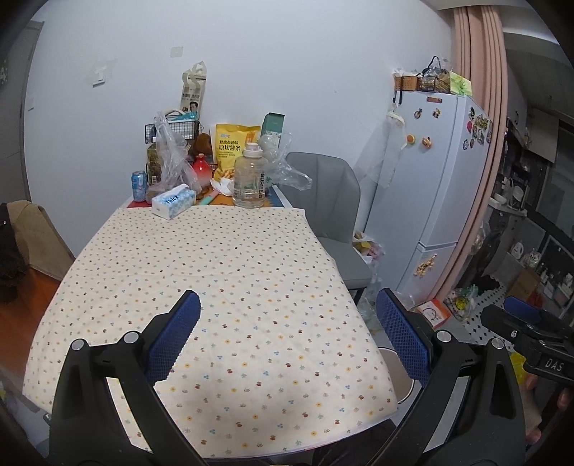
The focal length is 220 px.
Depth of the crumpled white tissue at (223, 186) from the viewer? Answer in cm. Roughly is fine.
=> ~89 centimeters.
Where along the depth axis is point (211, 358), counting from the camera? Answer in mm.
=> ~283 millimeters.
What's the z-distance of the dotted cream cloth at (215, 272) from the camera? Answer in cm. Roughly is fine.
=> ~46 centimeters.
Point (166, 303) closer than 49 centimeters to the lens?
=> Yes.
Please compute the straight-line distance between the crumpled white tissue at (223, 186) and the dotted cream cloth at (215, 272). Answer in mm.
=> ~521 millimeters.
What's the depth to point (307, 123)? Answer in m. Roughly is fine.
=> ~1.13 meters.
